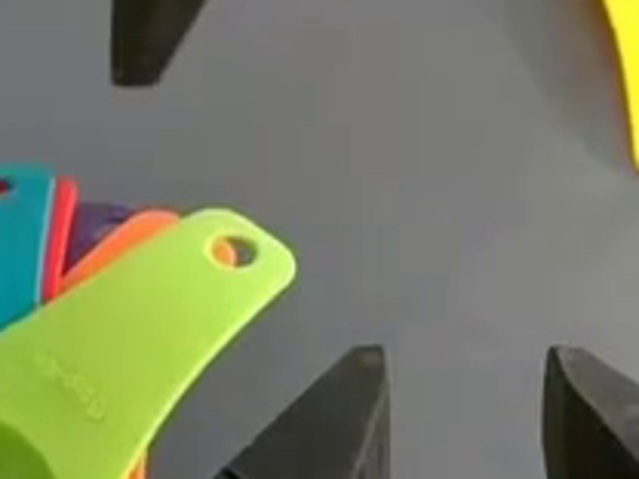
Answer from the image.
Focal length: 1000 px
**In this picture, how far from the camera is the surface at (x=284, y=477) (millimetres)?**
about 75 mm

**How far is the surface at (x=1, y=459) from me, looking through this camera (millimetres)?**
about 194 mm

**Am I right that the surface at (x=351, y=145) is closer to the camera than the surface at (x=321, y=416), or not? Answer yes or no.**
no

